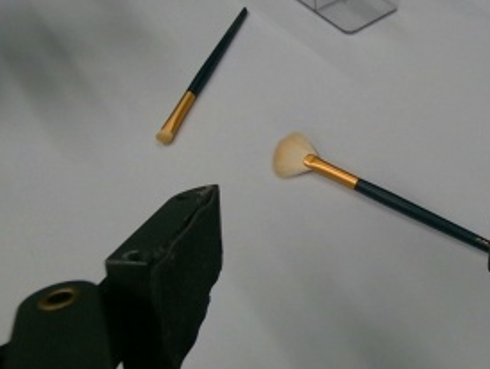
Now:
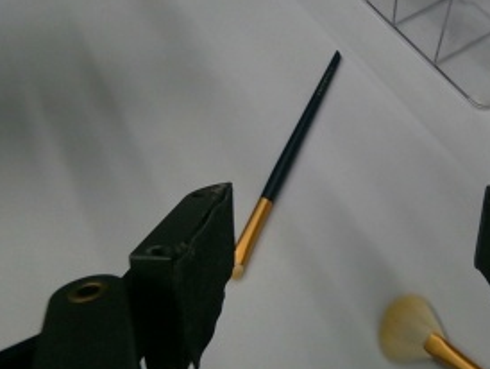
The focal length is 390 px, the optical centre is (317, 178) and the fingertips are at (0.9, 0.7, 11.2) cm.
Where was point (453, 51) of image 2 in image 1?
[328, 2]
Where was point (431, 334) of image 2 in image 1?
[309, 155]
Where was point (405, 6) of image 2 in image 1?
out of view
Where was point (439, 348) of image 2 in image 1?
[314, 163]
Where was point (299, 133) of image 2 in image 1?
[216, 53]
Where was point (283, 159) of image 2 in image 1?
[204, 68]
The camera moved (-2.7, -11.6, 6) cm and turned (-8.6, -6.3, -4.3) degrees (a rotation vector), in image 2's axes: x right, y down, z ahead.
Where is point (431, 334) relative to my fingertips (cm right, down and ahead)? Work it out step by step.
Same point in image 1: (309, 155)
Lens distortion: small
With the camera's turn undone = (309, 155) rotated by (8.6, 6.3, 4.3) degrees = (356, 96)
Shift in y = 96 - 334 = -238 px
Pixels from centre = 96 - 178 = -82 px
Depth = (focal length * move down - pixels from centre * move ahead) / shift = (390 * (-11.6) - (-82) * 6) / (-238) = (-4524 - (-492)) / (-238) = -4032 / (-238) = 16.9 cm
Right of the camera = (x - centre x) * depth / focal length = (431 - 317) * 16.9 / 390 = 4.9 cm
Down from the camera = (y - centre y) * depth / focal length = (334 - 178) * 16.9 / 390 = 6.8 cm
Offset = (right, down, depth) - fingertips = (4.9, 6.8, 16.9) - (0.9, 0.7, 11.2) = (4.0, 6.1, 5.7) cm
Between the fingers? no
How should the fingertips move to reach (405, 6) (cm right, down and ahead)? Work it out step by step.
Same point in image 1: out of view, so can't triangulate
Depth by eye ~ 23.1 cm
Right of the camera = (x - centre x) * depth / focal length = (405 - 317) * 23.1 / 390 = 5.2 cm
Down from the camera = (y - centre y) * depth / focal length = (6 - 178) * 23.1 / 390 = -10.2 cm
Offset = (right, down, depth) - fingertips = (5.2, -10.2, 23.1) - (0.9, 0.7, 11.2) = (4.3, -10.9, 11.9) cm
Between the fingers? no
